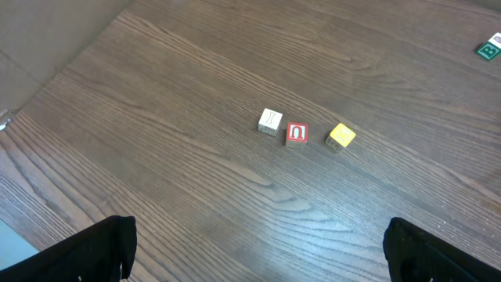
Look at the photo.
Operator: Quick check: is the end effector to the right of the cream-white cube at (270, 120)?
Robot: no
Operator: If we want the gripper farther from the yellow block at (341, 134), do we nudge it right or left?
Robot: left
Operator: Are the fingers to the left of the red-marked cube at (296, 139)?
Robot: yes
